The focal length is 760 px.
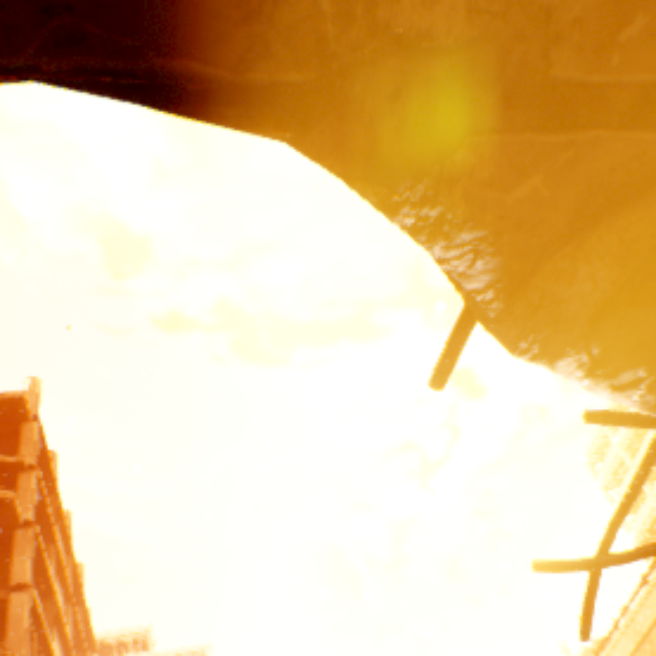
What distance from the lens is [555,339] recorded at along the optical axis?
4.52 ft

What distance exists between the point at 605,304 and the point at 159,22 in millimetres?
875

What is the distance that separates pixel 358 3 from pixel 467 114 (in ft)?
0.71

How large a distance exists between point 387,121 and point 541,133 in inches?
9.3

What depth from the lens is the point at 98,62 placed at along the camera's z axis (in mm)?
932

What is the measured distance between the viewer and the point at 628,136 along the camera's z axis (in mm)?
1158

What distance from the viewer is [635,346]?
4.68ft

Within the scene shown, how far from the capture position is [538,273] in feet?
4.17

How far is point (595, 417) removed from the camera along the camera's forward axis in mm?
1706

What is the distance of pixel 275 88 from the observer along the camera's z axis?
0.99 meters

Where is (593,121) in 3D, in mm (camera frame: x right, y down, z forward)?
(389, -289, 1127)

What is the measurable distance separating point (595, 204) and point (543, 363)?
0.31 meters

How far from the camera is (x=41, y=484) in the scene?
3344 cm

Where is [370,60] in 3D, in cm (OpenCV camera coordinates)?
(6, -32, 98)

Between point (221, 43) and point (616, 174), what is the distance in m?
0.63

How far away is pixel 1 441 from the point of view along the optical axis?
35.6 metres

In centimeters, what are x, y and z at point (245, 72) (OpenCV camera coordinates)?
(-9, -30, 97)
